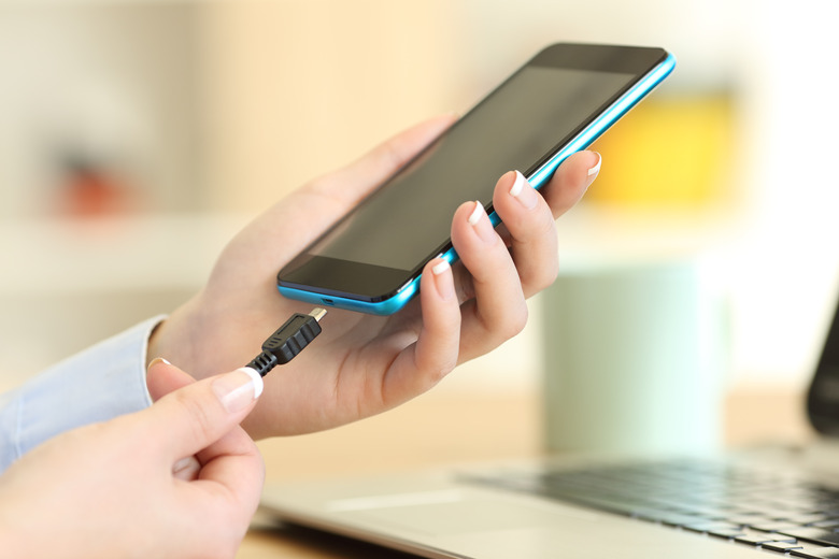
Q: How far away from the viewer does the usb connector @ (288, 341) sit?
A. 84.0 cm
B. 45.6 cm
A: B. 45.6 cm
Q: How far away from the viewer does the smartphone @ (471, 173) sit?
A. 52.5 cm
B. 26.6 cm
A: A. 52.5 cm
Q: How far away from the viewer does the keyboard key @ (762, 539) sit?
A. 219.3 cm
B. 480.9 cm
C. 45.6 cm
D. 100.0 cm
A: C. 45.6 cm
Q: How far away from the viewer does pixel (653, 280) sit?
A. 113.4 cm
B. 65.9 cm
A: B. 65.9 cm
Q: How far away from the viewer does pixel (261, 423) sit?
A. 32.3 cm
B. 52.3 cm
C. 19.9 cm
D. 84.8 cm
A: B. 52.3 cm
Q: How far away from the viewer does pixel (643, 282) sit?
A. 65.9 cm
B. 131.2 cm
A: A. 65.9 cm
